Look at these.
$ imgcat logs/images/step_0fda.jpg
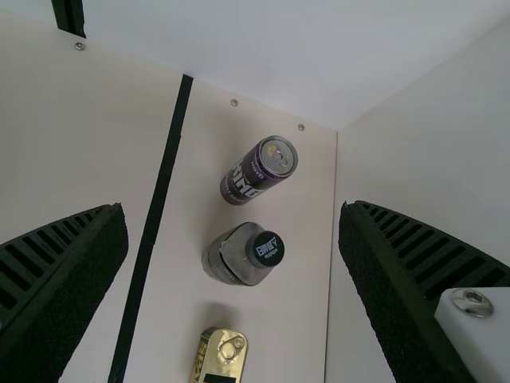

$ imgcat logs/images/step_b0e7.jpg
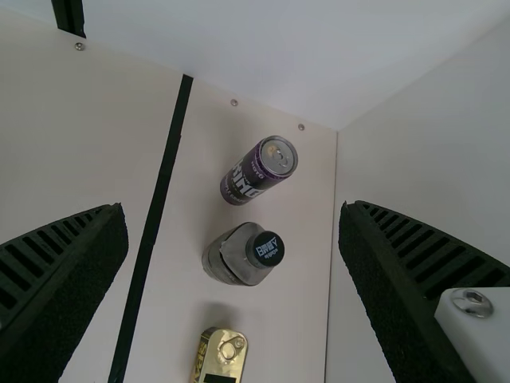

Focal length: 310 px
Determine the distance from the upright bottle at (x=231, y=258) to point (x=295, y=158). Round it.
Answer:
About 15 cm, straight-line.
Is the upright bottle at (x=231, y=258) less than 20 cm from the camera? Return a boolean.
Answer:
false
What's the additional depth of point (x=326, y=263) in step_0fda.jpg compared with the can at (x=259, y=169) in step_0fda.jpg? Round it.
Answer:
Looks like 17 cm.
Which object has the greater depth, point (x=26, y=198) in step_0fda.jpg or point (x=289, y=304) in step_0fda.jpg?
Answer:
I think point (x=289, y=304) in step_0fda.jpg.
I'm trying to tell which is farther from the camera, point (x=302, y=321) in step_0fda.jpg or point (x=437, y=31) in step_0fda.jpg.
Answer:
Point (x=302, y=321) in step_0fda.jpg is the farther one.
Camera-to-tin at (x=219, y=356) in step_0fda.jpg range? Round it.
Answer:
Roughly 40 cm.
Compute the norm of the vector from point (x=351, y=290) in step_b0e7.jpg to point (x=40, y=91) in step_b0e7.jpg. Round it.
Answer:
Roughly 55 cm in a straight line.
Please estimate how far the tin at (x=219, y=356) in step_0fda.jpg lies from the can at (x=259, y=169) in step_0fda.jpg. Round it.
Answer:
Estimated: 24 cm.
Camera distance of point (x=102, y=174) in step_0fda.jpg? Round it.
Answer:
Depth: 44 cm.
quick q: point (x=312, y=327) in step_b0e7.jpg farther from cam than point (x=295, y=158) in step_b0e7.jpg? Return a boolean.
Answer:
true
